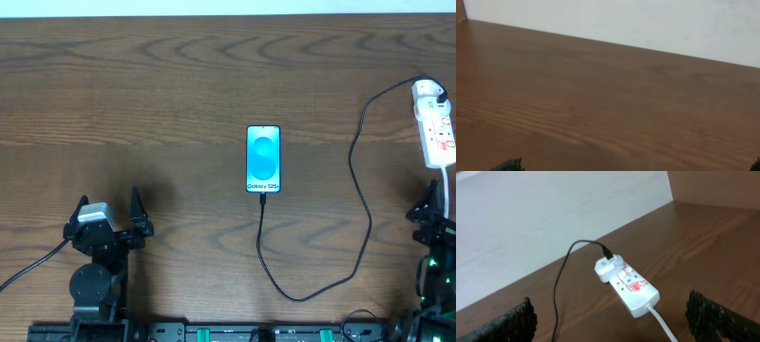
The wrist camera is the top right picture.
Q: At what distance from the camera does the white wall at (698, 1) appear?
A: Close to 52.9 cm.
Q: nearer the camera? pixel (585, 134) or pixel (671, 39)
A: Going with pixel (585, 134).
Q: For the log: distance between pixel (710, 12) and the white wall at (698, 1)?
A: approx 3.6 cm
Q: I'd like the distance from the camera to pixel (598, 12).
A: Maybe 60.3 cm.
Q: how much further is pixel (710, 12) than pixel (721, 167) from the cam
A: I'd say 22.7 cm.
Q: Is pixel (542, 129) at less than 20 cm from the camera?
A: no
Q: Say whether pixel (502, 35) is located less than 90 cm from the camera that shot this.
A: yes
